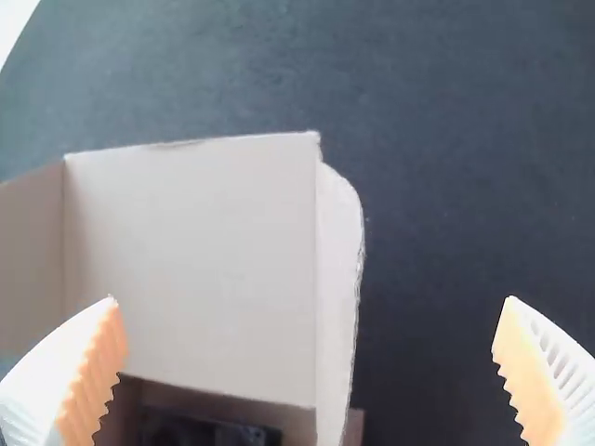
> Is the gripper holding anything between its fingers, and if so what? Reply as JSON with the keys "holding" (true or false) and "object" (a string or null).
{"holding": false, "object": null}
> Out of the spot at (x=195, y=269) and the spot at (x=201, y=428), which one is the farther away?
The farther one is the spot at (x=201, y=428).
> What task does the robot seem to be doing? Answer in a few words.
Reaching toward an open box
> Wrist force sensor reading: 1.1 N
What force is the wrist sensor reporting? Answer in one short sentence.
The wrist force sensor reads 1.1 N.
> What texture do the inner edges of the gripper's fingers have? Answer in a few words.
Ridged, like small teeth
